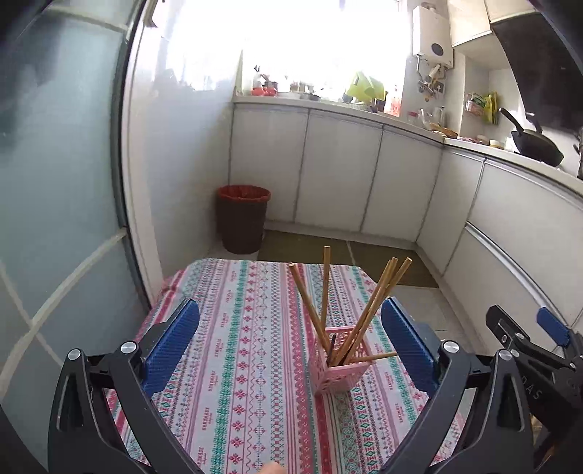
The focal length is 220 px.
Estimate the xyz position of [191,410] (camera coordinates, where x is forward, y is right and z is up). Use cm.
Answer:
(23.6, -14.9, -25.6)

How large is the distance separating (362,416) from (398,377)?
11.0cm

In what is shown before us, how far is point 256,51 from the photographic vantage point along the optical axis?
1.052m

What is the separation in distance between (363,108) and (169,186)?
1.351m

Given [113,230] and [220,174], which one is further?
[220,174]

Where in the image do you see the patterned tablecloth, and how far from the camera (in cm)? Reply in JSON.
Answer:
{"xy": [247, 328], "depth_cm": 40.8}

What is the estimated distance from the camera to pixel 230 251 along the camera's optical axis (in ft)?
3.635

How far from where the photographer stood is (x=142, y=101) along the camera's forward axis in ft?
0.887

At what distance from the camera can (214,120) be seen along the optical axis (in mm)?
824

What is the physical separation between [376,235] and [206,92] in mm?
1166

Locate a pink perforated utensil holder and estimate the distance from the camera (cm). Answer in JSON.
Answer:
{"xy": [336, 360], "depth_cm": 29.4}

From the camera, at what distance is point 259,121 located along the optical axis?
103.6 cm

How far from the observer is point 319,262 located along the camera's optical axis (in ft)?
3.633

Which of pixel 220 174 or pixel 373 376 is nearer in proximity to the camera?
pixel 373 376

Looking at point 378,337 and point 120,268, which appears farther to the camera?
point 378,337

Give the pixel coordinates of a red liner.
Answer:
(243, 193)

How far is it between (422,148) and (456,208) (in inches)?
15.03

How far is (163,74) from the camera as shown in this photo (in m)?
0.401

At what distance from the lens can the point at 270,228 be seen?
1.325m

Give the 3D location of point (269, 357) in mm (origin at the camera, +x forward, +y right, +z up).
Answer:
(354, -38, -208)
